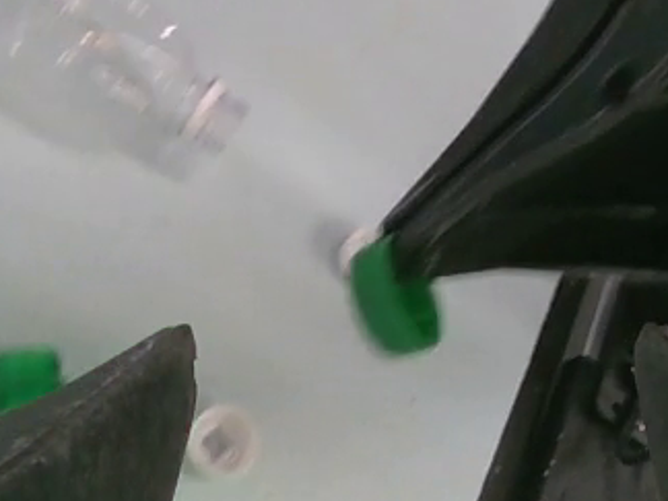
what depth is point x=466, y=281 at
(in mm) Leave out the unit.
456
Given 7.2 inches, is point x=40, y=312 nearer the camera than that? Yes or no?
No
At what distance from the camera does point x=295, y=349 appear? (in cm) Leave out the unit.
39.8
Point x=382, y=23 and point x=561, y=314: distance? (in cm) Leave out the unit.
21.1
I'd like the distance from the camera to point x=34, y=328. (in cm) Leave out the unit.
35.3
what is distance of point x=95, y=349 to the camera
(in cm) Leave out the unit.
36.1
